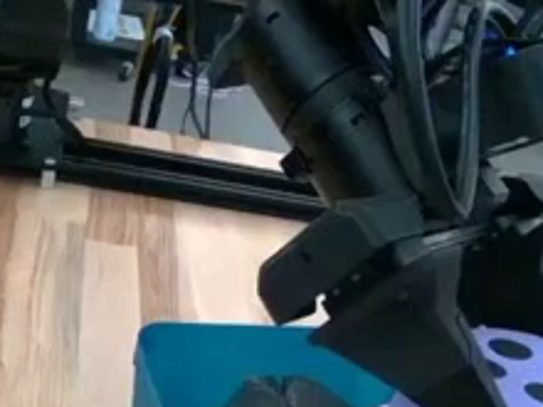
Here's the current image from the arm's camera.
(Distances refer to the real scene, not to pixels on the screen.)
Input: Work out how far the point at (159,341) is from the point at (149,403). Tell me briefly.
Output: ~4.8 cm
Input: Is it the case that the point at (309,35) lies farther from the camera than the point at (149,403)? Write 1 for yes and 0 for no.
Output: 0
Input: how far away is the point at (114,80) from the camera in this shot
Tell me briefly.
Output: 339.4 cm from the camera.
Input: Quick one: the point at (159,341) or the point at (484,233), which is farther out from the camera? Tell me briefly.
Output: The point at (159,341), by depth.
Input: i need the depth for the point at (376,28)
Tell me briefly.
Output: It's 33.3 cm away.
Input: How far would I have to move to get from the point at (312,38) to the point at (484,233) in a straight line? Tell me briefly.
Output: Roughly 11.8 cm.
Input: What distance is the point at (312,38) from the camera at? Tell me briefly.
Output: Approximately 33.9 cm.
